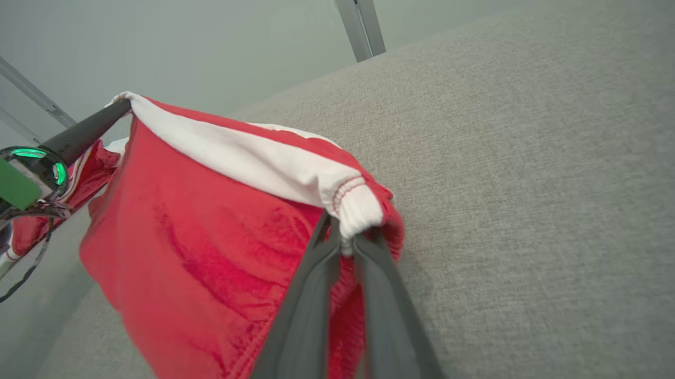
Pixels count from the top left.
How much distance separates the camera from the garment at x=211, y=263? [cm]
15.0 cm

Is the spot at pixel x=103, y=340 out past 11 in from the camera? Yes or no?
no

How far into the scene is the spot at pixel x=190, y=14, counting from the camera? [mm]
538 mm

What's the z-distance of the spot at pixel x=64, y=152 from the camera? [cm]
17.9 cm

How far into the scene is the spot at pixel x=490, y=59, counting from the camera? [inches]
8.0 in

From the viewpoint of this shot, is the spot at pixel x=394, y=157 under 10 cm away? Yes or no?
no

